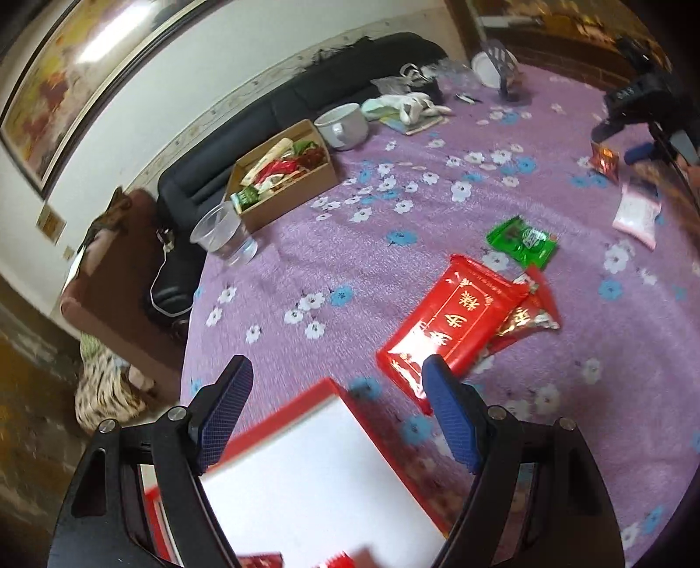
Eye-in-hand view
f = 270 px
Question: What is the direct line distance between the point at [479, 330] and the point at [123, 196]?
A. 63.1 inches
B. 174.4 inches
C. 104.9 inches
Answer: A

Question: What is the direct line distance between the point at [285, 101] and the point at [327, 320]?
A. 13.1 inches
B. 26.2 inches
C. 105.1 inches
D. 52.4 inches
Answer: D

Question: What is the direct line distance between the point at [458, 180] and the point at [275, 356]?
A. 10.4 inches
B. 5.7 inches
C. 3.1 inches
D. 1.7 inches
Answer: A

